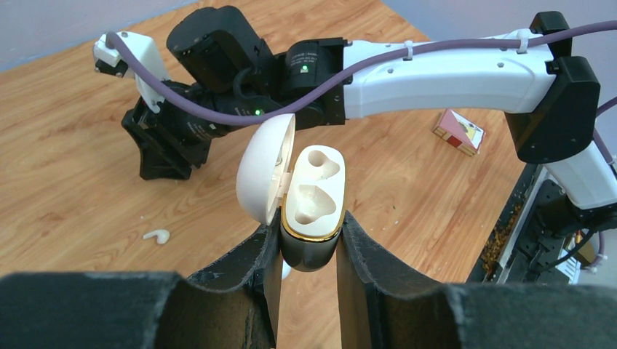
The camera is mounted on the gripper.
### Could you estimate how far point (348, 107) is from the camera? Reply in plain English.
It's about 12.0 inches away.

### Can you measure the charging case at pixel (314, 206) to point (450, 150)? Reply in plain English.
22.2 inches

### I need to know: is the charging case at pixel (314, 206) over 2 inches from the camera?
yep

